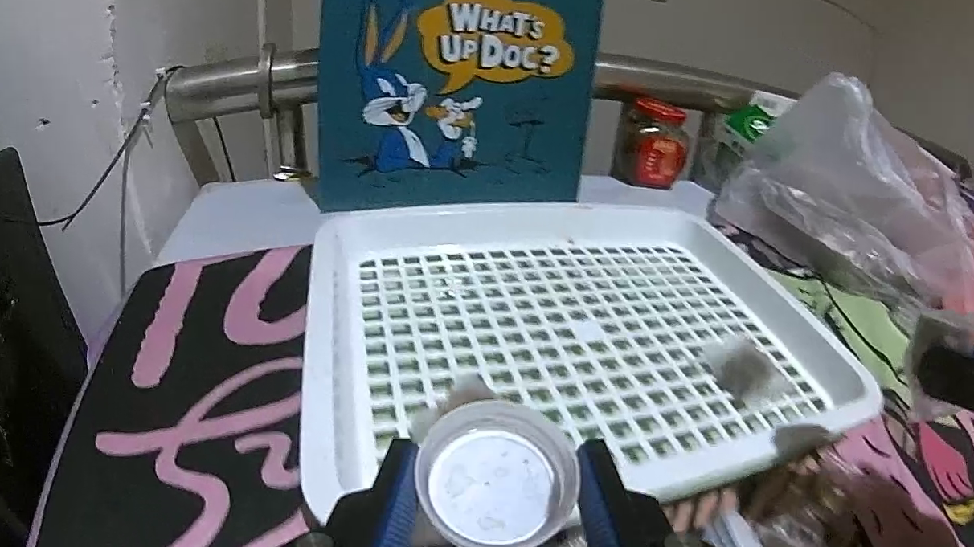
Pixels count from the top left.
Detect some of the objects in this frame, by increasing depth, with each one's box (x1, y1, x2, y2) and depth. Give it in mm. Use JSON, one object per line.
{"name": "white plastic grid tray", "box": [301, 205, 880, 517], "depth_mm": 306}
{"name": "red jar", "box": [613, 96, 690, 189], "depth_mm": 526}

